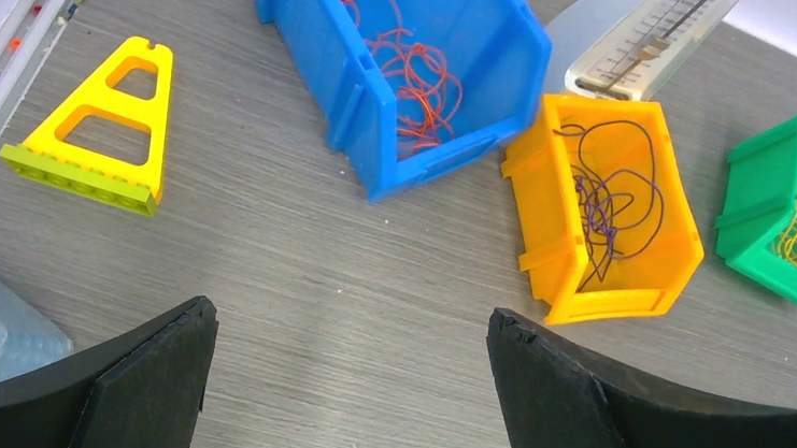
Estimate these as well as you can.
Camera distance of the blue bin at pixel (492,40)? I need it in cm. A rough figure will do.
37cm
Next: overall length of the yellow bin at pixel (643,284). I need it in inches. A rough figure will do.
7in
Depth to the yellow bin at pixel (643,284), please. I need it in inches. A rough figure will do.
16in
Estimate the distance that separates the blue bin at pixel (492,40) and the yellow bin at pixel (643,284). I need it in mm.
255mm
